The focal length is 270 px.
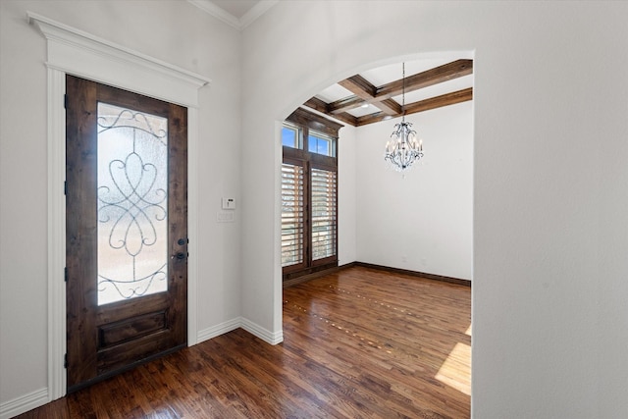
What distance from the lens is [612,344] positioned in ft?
3.98

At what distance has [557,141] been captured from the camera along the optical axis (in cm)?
133

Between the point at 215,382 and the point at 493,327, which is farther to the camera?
the point at 215,382

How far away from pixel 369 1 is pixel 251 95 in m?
1.52

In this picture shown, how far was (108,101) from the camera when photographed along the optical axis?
2.20 metres

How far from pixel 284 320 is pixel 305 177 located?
265 cm

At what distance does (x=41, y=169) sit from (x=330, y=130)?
176 inches

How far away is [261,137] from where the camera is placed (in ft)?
9.47

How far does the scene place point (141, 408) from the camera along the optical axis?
1880 millimetres

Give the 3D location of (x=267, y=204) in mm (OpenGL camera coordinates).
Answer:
(-488, 51, -2830)

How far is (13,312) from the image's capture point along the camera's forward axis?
183 centimetres

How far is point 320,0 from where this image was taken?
7.70ft

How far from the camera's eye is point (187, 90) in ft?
8.71

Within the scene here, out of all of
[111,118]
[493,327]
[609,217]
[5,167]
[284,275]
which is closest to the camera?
[609,217]

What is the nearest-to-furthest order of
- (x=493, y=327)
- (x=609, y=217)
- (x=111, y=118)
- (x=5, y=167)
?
(x=609, y=217) → (x=493, y=327) → (x=5, y=167) → (x=111, y=118)

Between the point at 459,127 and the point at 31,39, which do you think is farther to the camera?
the point at 459,127

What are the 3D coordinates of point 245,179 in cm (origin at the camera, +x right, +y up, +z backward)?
(-78, 35, -308)

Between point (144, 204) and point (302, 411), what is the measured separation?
2084 millimetres

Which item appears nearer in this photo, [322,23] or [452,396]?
[452,396]

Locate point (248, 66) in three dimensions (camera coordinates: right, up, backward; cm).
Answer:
(-74, 162, -306)

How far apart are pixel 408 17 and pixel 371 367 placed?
2.70 meters

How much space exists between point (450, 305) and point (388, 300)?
86 centimetres

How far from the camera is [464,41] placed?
158 cm
